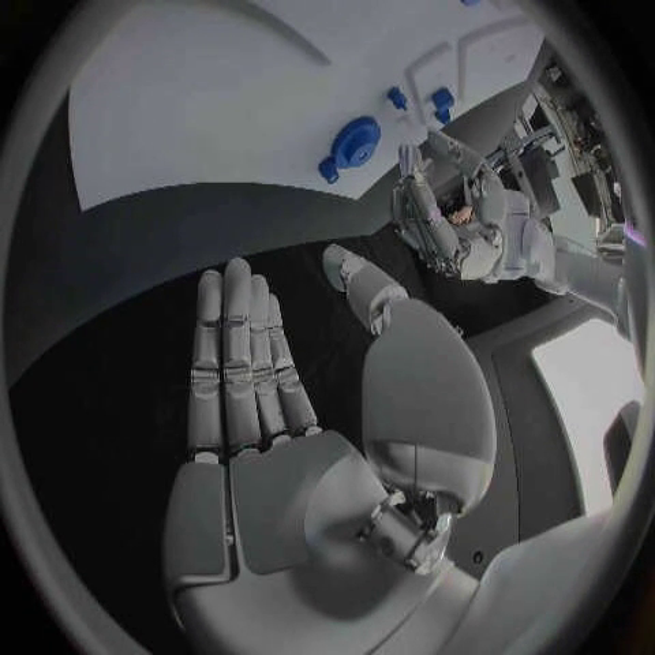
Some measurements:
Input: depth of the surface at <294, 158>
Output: 16.2 centimeters
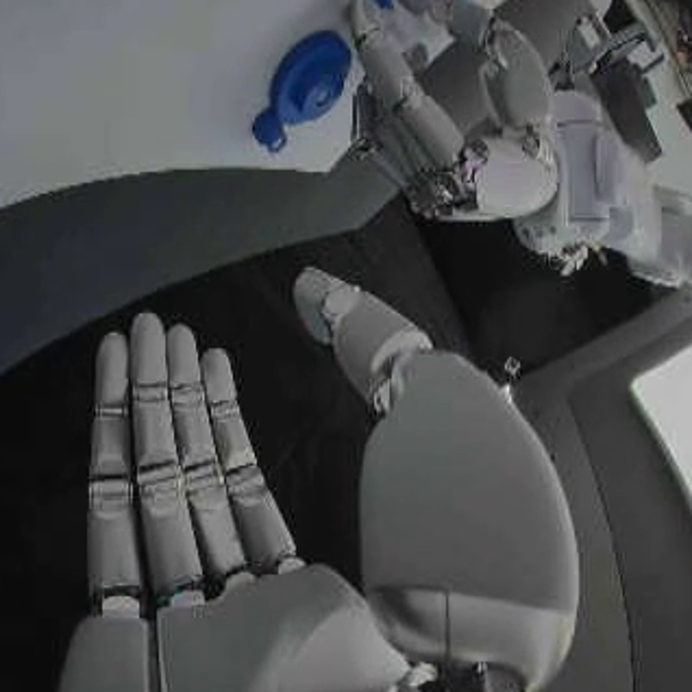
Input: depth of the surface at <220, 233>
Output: 31.6 centimeters
